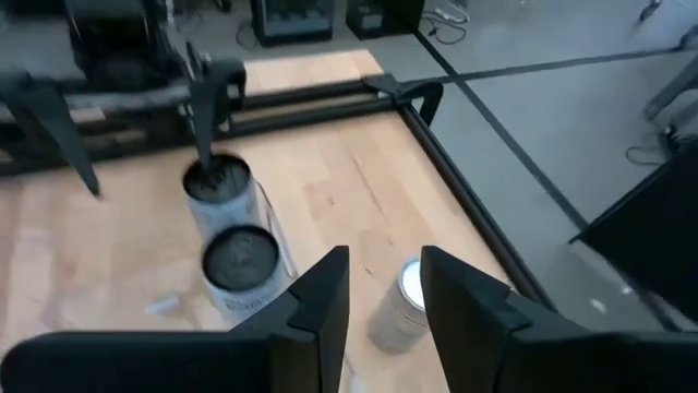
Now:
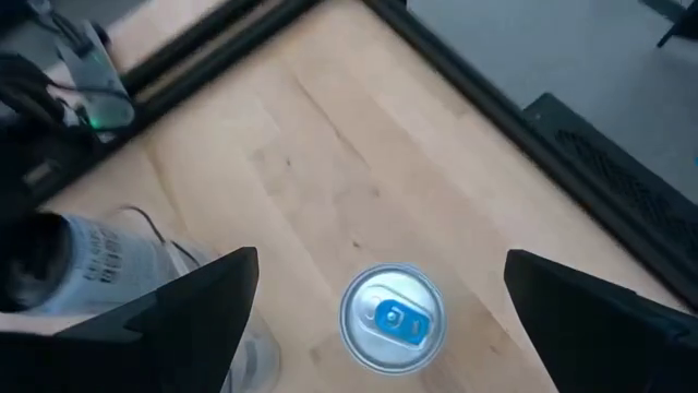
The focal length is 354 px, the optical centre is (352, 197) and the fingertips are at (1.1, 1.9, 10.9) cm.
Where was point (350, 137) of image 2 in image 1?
[379, 199]
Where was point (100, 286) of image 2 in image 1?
[244, 213]
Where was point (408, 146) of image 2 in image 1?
[418, 220]
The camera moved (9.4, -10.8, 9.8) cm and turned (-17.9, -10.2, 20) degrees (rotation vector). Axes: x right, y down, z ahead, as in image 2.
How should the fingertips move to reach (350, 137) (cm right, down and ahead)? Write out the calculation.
Same point in image 1: (379, 199)
Lens distortion: small
Without the rotation = (379, 199) rotated by (17.9, 10.2, -20) degrees = (425, 63)
Disparity in x = 425 − 350 = 75 px
Pixels from centre = 425 − 352 = 73 px
Depth = (focal length × move right − pixels from centre × move ahead) / disparity = (354 × 9.4 − 73 × 9.8) / 75 = (3327.6 − 715.4) / 75 = 2612.2 / 75 = 34.8 cm
Right of the camera = (x − centre x) × depth / focal length = (350 − 352) × 34.8 / 354 = -0.2 cm
Down from the camera = (y − centre y) × depth / focal length = (137 − 197) × 34.8 / 354 = -5.9 cm
Offset = (right, down, depth) − fingertips = (-0.2, -5.9, 34.8) − (1.1, 1.9, 10.9) = (-1.3, -7.8, 23.9) cm
Between the fingers? no
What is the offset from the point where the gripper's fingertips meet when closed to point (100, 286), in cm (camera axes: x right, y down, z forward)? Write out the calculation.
Same point in image 1: (244, 213)
Lens distortion: small
Without the rotation = (244, 213) rotated by (17.9, 10.2, -20) degrees = (300, 129)
Disparity in x = 300 − 100 = 200 px
Pixels from centre = 300 − 352 = -52 px
Depth = (focal length × move right − pixels from centre × move ahead) / disparity = (354 × 9.4 − (-52) × 9.8) / 200 = (3327.6 − (-509.6)) / 200 = 3837.2 / 200 = 19.2 cm
Right of the camera ≈ -13.8 cm
Down from the camera ≈ 4.9 cm
Offset = (right, down, depth) − fingertips = (-13.8, 4.9, 19.2) − (1.1, 1.9, 10.9) = (-14.9, 3.0, 8.3) cm
Between the fingers? no
